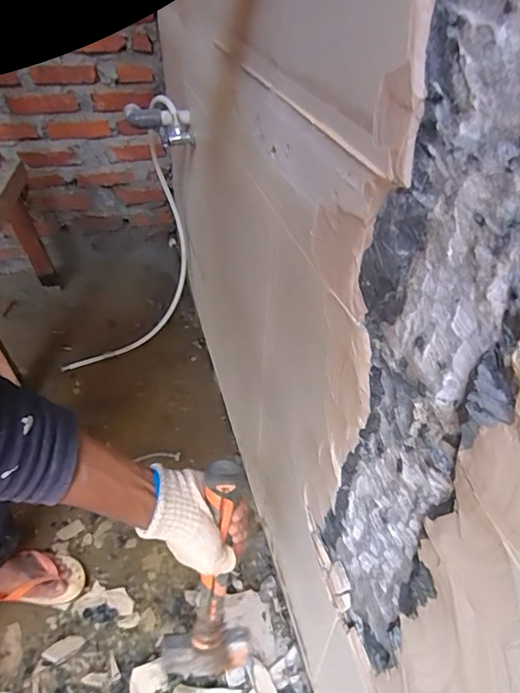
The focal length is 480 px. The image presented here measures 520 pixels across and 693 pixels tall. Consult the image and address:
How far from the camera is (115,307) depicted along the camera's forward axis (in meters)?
1.519

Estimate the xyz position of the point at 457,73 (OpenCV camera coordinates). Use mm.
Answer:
(106, -146, 256)

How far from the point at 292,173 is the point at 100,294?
1.230m

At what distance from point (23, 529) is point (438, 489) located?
2.991ft

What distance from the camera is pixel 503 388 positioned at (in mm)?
250

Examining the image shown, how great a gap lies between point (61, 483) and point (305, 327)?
28.4cm

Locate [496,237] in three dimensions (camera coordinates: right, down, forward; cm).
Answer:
(12.3, -5.7, 24.8)

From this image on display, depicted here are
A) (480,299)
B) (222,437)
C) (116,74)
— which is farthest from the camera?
(116,74)

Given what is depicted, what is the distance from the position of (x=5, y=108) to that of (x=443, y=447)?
1.511 meters

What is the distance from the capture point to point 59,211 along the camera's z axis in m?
1.560

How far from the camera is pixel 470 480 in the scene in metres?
0.283

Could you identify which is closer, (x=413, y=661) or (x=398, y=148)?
(x=398, y=148)

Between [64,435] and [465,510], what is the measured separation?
11.99 inches

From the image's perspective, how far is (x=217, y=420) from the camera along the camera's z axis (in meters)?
1.252

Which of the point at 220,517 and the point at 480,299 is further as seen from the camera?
the point at 220,517

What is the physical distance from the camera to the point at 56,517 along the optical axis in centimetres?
99.9

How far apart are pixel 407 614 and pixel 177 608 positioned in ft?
2.015

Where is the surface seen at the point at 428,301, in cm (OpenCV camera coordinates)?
(11.4, -3.1, 32.3)

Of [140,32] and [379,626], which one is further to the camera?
[140,32]

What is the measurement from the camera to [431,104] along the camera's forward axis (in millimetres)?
273

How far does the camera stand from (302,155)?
451 millimetres

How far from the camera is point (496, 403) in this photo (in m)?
0.257

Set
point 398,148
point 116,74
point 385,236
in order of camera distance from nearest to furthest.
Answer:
point 398,148 < point 385,236 < point 116,74
